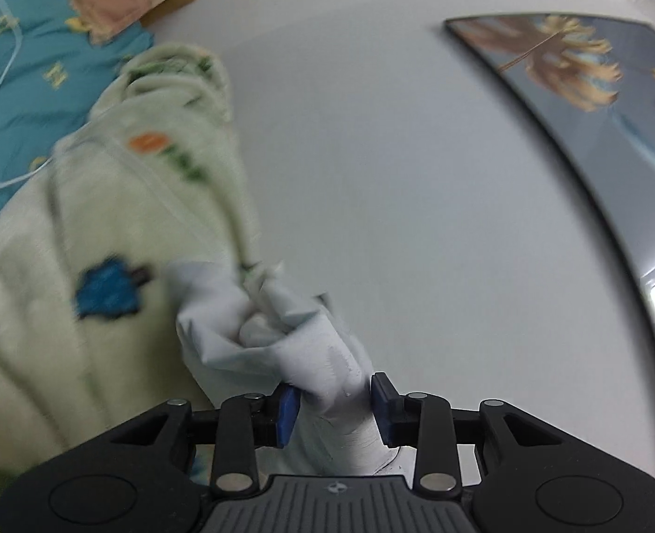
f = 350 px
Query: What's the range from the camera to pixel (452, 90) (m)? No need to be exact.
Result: 0.72
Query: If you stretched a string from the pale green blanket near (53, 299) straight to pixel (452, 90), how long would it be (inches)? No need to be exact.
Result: 33
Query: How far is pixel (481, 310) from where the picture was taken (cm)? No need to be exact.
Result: 52
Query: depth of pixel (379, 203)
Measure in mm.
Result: 640
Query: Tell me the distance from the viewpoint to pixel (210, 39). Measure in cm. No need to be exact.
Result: 95
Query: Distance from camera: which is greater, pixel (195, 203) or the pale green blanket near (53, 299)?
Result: pixel (195, 203)
